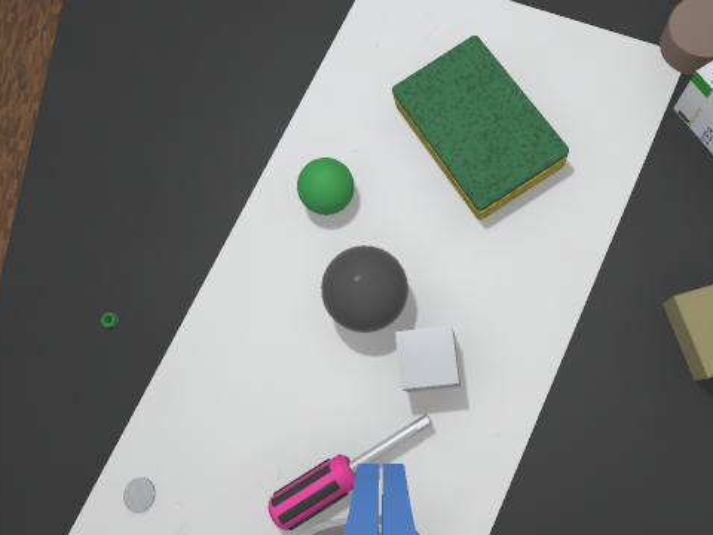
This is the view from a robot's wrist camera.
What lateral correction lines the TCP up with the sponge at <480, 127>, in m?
Right: 0.067 m
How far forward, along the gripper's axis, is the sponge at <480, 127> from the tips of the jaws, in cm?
About 30.2 cm
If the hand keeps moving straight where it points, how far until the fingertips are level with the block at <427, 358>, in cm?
About 23.0 cm
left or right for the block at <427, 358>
Right
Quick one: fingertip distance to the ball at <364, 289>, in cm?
About 23.5 cm
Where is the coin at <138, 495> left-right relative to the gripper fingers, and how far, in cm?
Left: 16.5 cm
